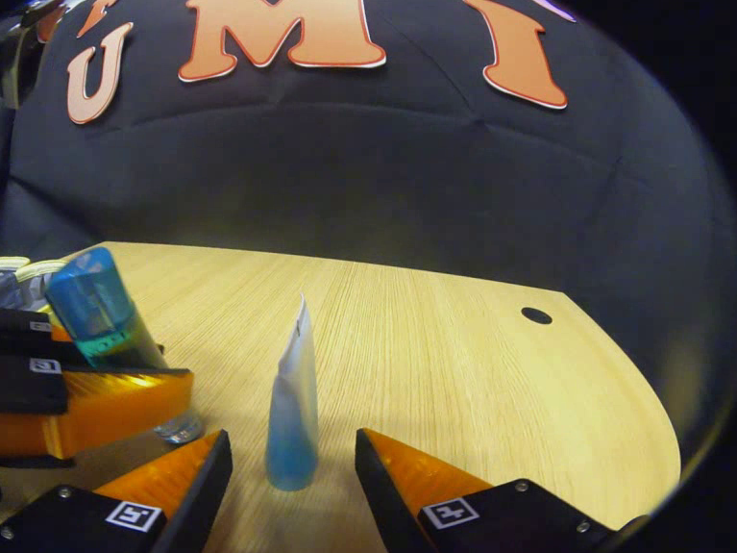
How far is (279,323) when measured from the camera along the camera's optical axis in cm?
34.0

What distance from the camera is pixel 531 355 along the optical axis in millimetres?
336

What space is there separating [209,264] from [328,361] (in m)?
0.339

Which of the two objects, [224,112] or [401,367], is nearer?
[401,367]

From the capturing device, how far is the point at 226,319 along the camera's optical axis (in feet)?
1.091

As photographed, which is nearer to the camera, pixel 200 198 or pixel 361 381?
pixel 361 381

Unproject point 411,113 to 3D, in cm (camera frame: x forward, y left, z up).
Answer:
(41.0, -8.4, 28.0)

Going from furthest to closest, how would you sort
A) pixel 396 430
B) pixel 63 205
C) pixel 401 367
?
pixel 63 205 → pixel 401 367 → pixel 396 430

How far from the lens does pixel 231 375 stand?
0.243 metres

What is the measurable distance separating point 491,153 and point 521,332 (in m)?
0.303

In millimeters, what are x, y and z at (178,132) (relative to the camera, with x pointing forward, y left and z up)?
(433, 322, 318)

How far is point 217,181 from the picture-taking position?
0.492 metres

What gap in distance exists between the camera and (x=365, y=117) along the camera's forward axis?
0.421 metres

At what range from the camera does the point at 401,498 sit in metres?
0.082

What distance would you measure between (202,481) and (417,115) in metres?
0.516

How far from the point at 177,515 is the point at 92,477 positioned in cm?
14.6

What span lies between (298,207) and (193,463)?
1.594ft

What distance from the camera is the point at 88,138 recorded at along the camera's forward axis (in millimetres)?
417

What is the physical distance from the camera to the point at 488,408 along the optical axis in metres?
0.245

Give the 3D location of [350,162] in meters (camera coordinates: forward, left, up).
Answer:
(0.465, 0.019, 0.206)

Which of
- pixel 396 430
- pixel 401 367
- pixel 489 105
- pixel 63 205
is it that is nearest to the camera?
pixel 396 430

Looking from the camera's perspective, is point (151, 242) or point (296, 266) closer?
point (296, 266)
